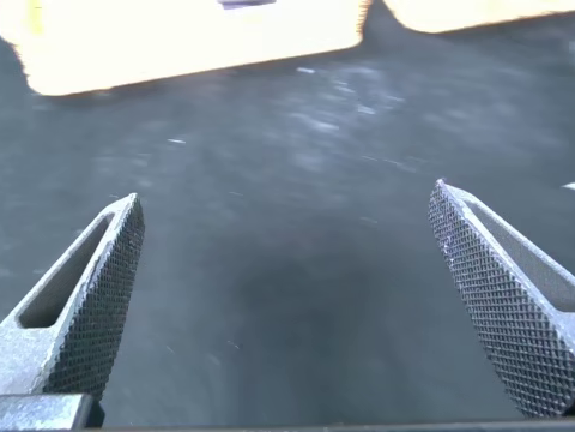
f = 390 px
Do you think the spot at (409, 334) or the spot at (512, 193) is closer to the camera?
When the spot at (409, 334) and the spot at (512, 193) are compared by distance to the camera, the closer is the spot at (409, 334).

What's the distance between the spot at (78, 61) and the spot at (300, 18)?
Measured point to point, the spot at (78, 61) and the spot at (300, 18) are 0.248 meters apart.

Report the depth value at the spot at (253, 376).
In this image, the depth of the spot at (253, 376) is roughly 0.279 meters.

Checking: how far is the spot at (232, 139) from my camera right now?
The depth of the spot at (232, 139) is 0.403 meters.

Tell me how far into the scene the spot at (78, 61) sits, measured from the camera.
Along the camera's viewing axis, the spot at (78, 61) is 0.387 meters out.

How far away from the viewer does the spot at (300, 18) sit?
The spot at (300, 18) sits 0.442 meters from the camera.

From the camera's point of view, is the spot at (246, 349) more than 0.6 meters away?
no

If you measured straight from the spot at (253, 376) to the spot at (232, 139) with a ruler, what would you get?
The distance of the spot at (253, 376) from the spot at (232, 139) is about 0.234 meters.

